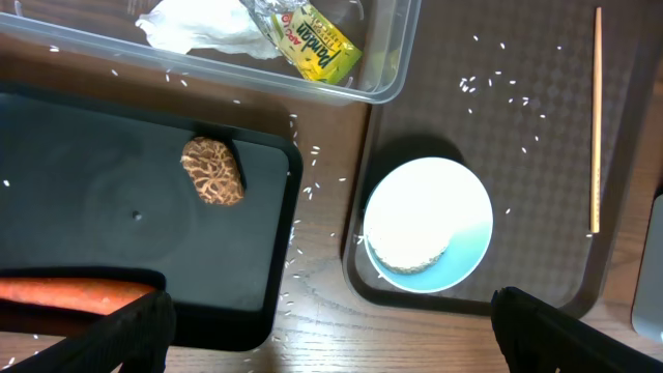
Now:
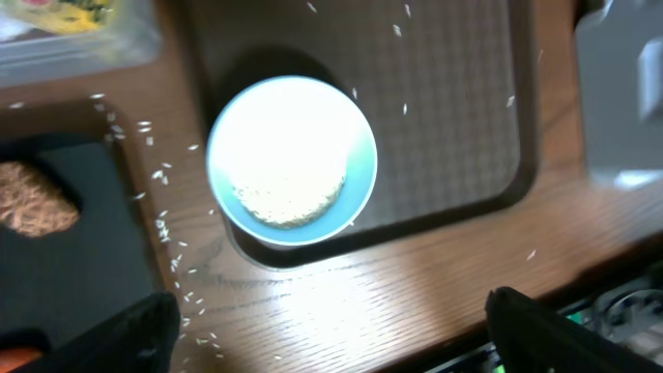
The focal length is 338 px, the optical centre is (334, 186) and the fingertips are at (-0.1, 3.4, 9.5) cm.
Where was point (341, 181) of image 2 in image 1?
[442, 250]
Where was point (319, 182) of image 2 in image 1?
[427, 244]
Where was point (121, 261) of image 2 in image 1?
[251, 247]
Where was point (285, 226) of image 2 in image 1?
[394, 270]
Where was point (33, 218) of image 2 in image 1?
[218, 189]
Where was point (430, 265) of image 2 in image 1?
[478, 348]
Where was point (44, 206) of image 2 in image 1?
[229, 184]
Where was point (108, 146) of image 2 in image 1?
[291, 157]
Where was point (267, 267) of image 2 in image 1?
[358, 297]
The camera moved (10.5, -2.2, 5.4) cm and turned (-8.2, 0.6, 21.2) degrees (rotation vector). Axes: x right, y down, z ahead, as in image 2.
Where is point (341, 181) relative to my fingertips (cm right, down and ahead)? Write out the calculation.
Match in image 1: (442, 250)
Lens distortion: small
With the camera's turn undone = (442, 250) rotated by (8.2, -0.6, -21.2) degrees = (444, 160)
Disparity in x = 444 - 341 = 103 px
Pixels from centre = 444 - 334 = 110 px
Depth = (focal length * move right - pixels from centre * move ahead) / disparity = (338 * 10.5 - 110 * 5.4) / 103 = (3549 - 594) / 103 = 2955 / 103 = 28.7 cm
Right of the camera = (x - centre x) * depth / focal length = (341 - 334) * 28.7 / 338 = 0.6 cm
Down from the camera = (y - centre y) * depth / focal length = (181 - 186) * 28.7 / 338 = -0.4 cm
From the fingertips = (right, down, depth) - fingertips = (0.6, -0.4, 28.7) - (-0.1, 3.4, 9.5) = (0.7, -3.8, 19.2) cm
Is that point where the fingertips would close? no
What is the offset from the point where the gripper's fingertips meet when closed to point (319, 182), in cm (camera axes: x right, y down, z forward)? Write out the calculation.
Match in image 1: (427, 244)
Lens distortion: small
With the camera's turn undone = (427, 244) rotated by (8.2, -0.6, -21.2) degrees = (428, 160)
Disparity in x = 428 - 319 = 109 px
Pixels from centre = 428 - 334 = 94 px
Depth = (focal length * move right - pixels from centre * move ahead) / disparity = (338 * 10.5 - 94 * 5.4) / 109 = (3549 - 507.6) / 109 = 3041.4 / 109 = 27.9 cm
Right of the camera = (x - centre x) * depth / focal length = (319 - 334) * 27.9 / 338 = -1.2 cm
Down from the camera = (y - centre y) * depth / focal length = (182 - 186) * 27.9 / 338 = -0.3 cm
From the fingertips = (right, down, depth) - fingertips = (-1.2, -0.3, 27.9) - (-0.1, 3.4, 9.5) = (-1.1, -3.7, 18.4) cm
Is that point where the fingertips would close? no
